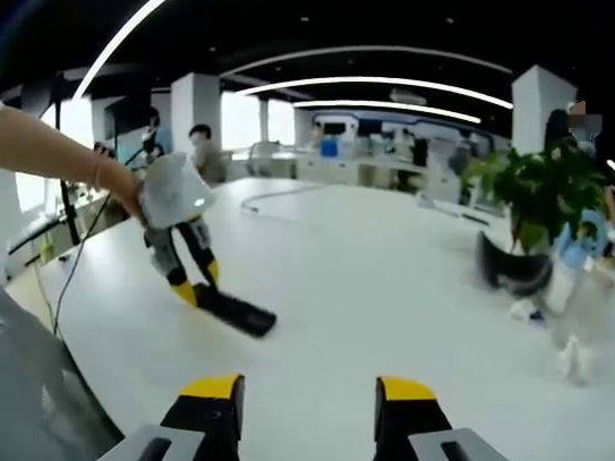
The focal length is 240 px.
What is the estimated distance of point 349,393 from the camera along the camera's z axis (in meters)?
0.19

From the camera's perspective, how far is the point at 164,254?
25.4cm

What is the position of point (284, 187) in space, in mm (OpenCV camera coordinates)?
(-102, -196, 1077)

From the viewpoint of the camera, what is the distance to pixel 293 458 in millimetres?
124

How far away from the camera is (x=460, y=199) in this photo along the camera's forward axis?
7.189 ft

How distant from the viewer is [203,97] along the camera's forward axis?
316.7cm

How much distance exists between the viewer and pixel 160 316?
10.88 inches

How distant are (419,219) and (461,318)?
0.46 metres

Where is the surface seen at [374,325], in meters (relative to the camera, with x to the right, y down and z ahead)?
(0.084, 0.117, 0.274)

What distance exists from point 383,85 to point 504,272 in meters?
5.03

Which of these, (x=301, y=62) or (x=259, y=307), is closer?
(x=259, y=307)

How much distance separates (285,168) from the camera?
2911mm

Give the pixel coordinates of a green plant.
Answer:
[537, 190]

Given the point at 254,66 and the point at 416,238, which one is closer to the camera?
the point at 416,238

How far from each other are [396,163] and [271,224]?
2.57 metres

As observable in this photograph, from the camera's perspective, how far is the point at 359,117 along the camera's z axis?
4575mm

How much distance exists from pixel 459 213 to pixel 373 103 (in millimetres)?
4548

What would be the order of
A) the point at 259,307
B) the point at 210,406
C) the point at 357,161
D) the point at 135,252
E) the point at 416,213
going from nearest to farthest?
the point at 210,406
the point at 259,307
the point at 135,252
the point at 416,213
the point at 357,161
